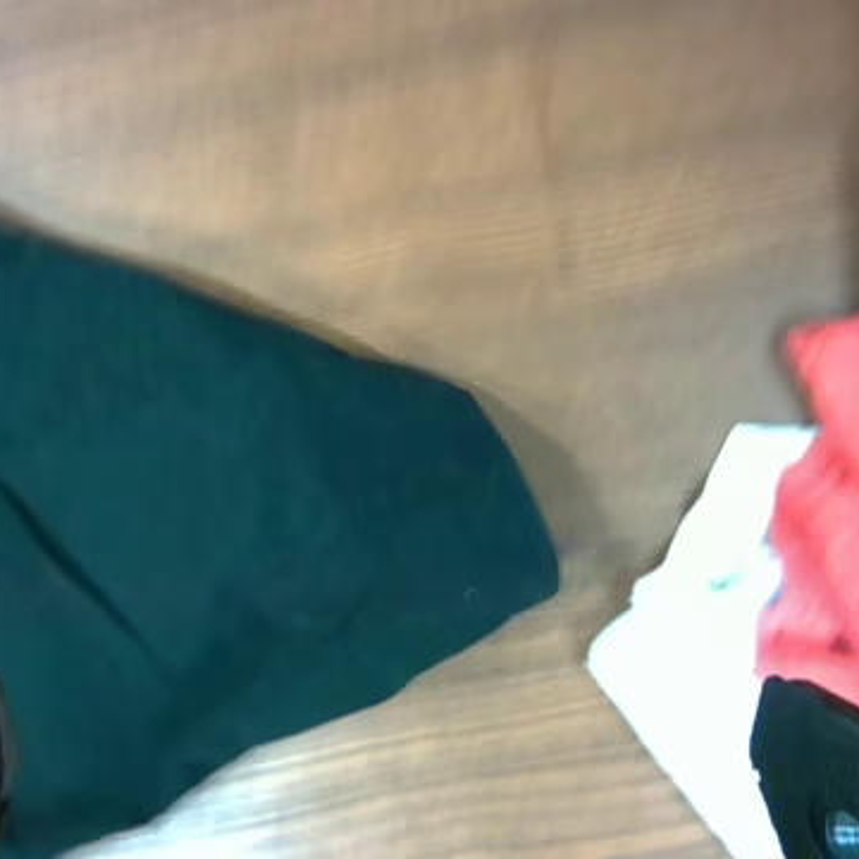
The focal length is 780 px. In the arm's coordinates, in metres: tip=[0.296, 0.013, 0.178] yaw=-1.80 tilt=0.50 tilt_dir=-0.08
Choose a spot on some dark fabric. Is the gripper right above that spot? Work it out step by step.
Dark fabric: pixel (15, 466)
Where the gripper would land: (443, 555)
Offset right in the picture ≈ -0.169 m
Offset up in the picture ≈ 0.032 m
Picture right, in the arm's axes = (cos(yaw), sin(yaw)) = (cos(-1.80), sin(-1.80)) = (-0.227, -0.974)
Picture up, in the arm's axes = (-sin(yaw), cos(yaw)) = (0.974, -0.227)
Move = offset right * picture right + offset up * picture up = -0.169 * (-0.227, -0.974) + 0.032 * (0.974, -0.227) = (0.070, 0.157) m
Goal = tip + move = (0.296, 0.013) + (0.070, 0.157) = (0.366, 0.170) m
Distance to move = sqrt(0.070^2 + 0.157^2) = 0.172 m
Lined up (within 0.02 m)? 0.172 >= 0.02, so no
